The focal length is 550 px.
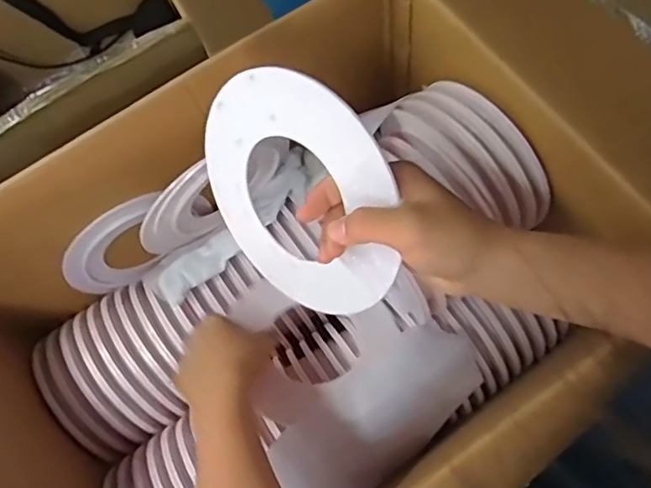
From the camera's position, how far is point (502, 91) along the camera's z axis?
1.708ft

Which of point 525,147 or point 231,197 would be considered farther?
point 525,147

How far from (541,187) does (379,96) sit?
0.951ft

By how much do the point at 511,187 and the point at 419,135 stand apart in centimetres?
10.5

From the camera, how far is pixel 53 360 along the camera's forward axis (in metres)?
0.69

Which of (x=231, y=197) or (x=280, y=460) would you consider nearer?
(x=231, y=197)

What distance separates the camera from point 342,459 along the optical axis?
0.57 metres

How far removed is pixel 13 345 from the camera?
68.7 cm

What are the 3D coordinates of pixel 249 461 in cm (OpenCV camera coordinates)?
(-5.8, 16.7, 42.8)

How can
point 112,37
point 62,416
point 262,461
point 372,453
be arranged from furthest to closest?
point 112,37, point 62,416, point 372,453, point 262,461

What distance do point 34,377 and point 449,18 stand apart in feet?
2.04

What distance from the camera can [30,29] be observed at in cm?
94.3

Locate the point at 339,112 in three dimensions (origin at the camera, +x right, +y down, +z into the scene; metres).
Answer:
(0.009, -0.083, 0.348)

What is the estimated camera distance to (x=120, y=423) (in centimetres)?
68.5

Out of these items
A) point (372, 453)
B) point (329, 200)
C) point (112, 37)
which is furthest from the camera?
point (112, 37)

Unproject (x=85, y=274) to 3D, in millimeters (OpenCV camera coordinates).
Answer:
(-300, 38, 707)

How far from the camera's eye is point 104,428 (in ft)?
2.24

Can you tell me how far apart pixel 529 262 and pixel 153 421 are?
1.718 ft

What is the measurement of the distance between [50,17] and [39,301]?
52.1 centimetres

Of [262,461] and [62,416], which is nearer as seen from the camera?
[262,461]

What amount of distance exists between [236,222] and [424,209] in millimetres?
198

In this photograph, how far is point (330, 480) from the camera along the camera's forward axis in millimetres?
569

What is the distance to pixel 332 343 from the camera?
674 mm
